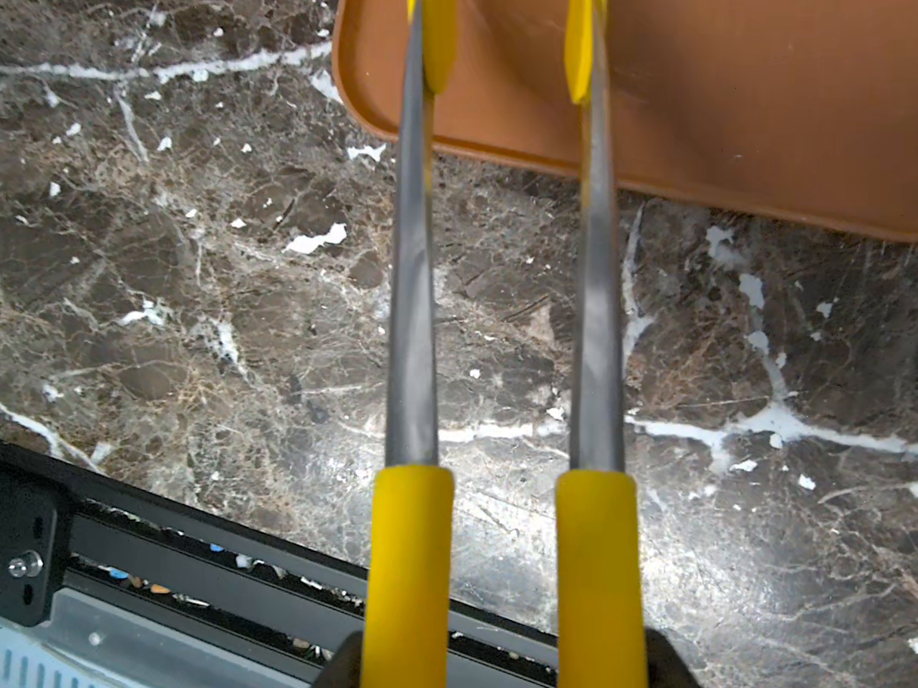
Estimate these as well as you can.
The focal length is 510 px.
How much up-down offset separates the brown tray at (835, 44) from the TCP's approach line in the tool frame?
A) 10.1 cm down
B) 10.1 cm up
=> B)
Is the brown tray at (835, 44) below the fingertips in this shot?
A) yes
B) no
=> B)
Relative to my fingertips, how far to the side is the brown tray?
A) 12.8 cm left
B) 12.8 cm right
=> B)
